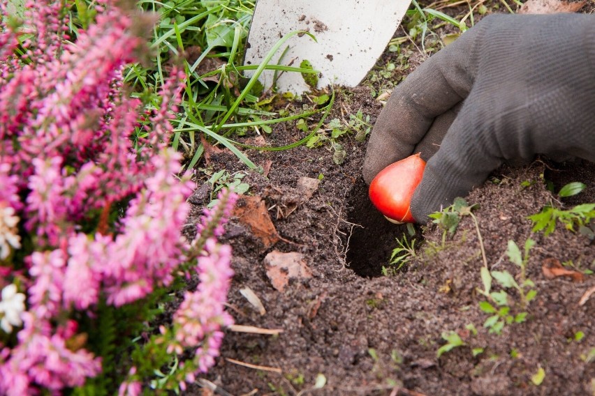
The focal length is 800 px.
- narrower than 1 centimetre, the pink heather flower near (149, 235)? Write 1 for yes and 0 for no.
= 0
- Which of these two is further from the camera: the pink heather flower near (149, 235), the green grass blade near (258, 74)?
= green grass blade
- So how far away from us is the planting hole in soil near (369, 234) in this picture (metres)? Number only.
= 0.490
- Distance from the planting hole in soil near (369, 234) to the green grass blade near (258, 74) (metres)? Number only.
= 0.119
